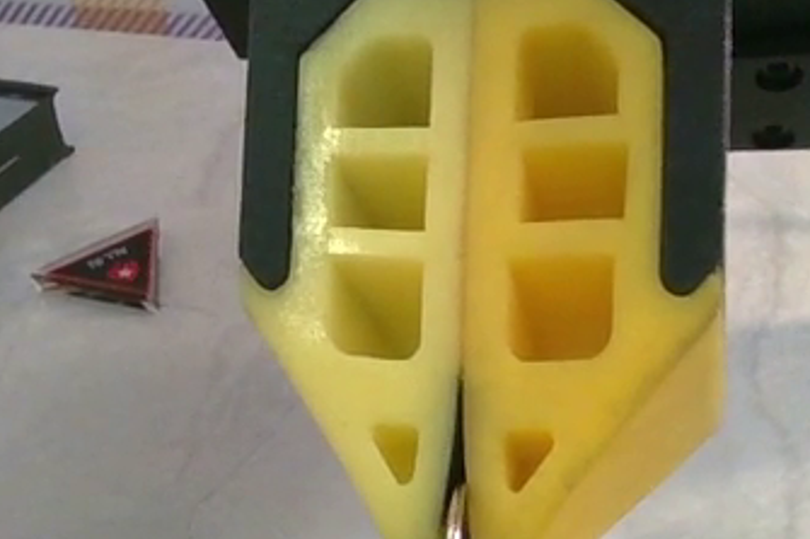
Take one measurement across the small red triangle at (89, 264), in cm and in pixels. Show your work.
Actual span ~ 5.1 cm
Endpoints: (51, 264), (155, 264)
Apparent span = 155 - 51 = 104 px
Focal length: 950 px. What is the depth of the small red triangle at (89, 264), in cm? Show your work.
Distance from the camera = focal length * actual span / apparent span = 950 * 5.1 / 104 = 46.6 cm
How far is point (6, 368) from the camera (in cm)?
41.4
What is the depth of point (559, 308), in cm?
9.9
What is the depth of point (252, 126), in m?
0.10
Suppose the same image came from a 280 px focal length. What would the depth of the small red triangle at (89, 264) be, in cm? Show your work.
Distance from the camera = focal length * actual span / apparent span = 280 * 5.1 / 104 = 13.7 cm
